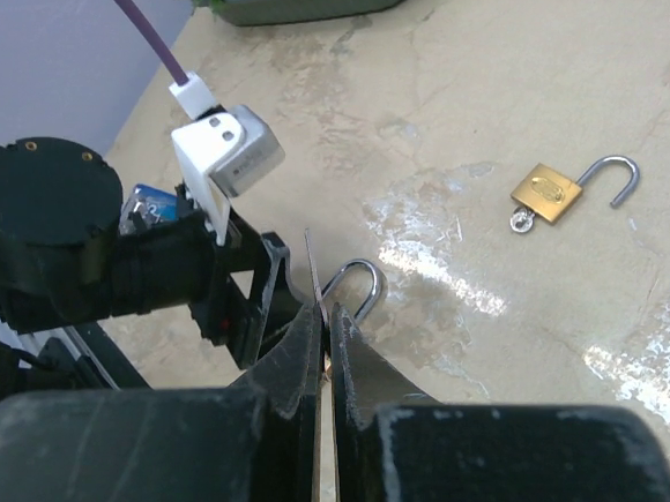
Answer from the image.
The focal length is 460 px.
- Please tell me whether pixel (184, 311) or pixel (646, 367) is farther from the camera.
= pixel (184, 311)
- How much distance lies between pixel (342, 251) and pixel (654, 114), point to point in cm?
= 25.0
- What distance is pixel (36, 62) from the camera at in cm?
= 61.3
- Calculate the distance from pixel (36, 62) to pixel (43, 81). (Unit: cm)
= 2.4
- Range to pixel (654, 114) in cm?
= 31.1
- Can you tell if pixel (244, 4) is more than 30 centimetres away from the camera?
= yes
